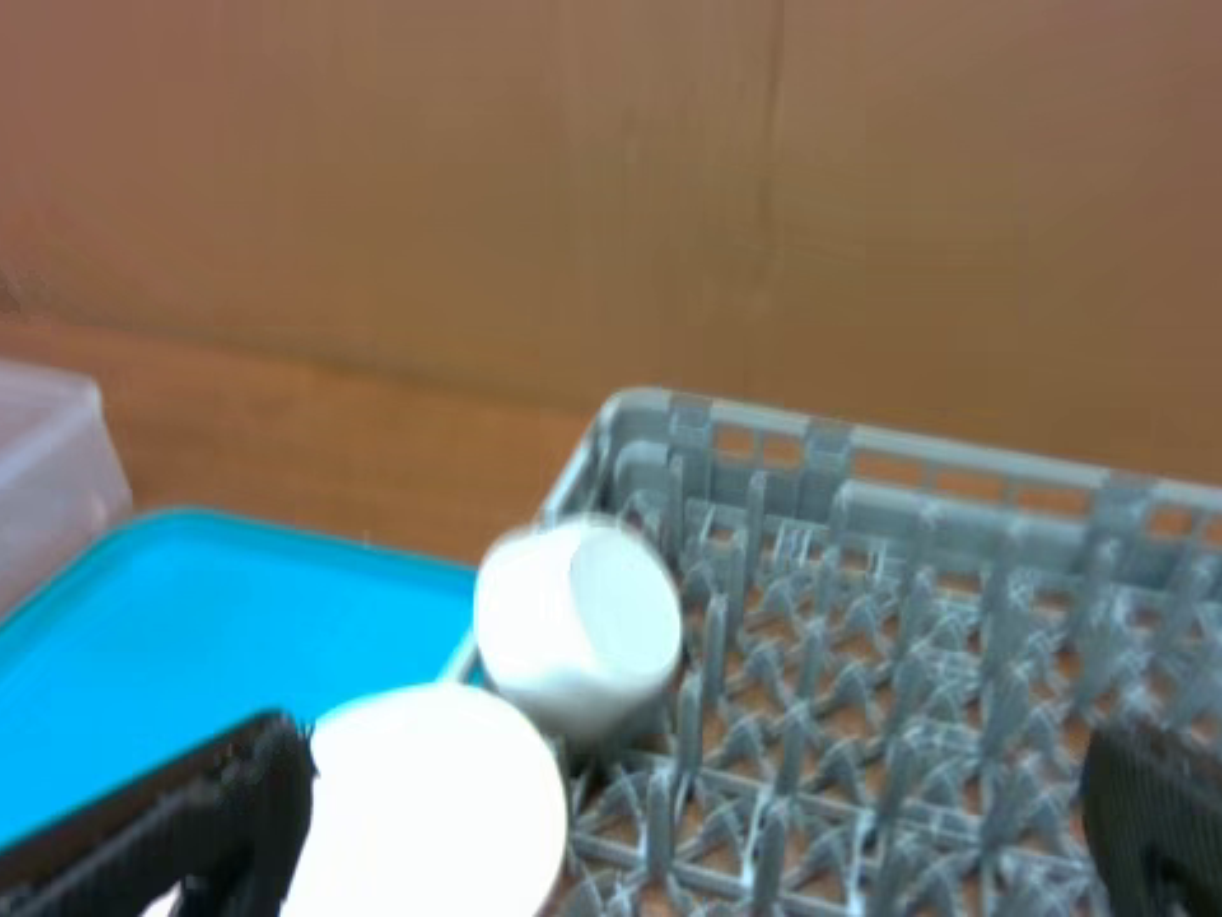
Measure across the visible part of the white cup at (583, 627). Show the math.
Real span ≈ 11.1 cm
Opposite edges: (498, 542), (653, 697)
Span in pixels = √((653 - 498)² + (697 - 542)²) = 219 px
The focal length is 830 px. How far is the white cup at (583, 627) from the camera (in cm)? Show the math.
Distance from the camera = focal length × real span / span in pixels = 830 × 11.1 / 219 = 42.1 cm
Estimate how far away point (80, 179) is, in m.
0.751
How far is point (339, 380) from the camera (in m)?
0.764
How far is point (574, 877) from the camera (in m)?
0.404
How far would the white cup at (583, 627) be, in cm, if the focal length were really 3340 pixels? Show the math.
Distance from the camera = focal length × real span / span in pixels = 3340 × 11.1 / 219 = 169.3 cm
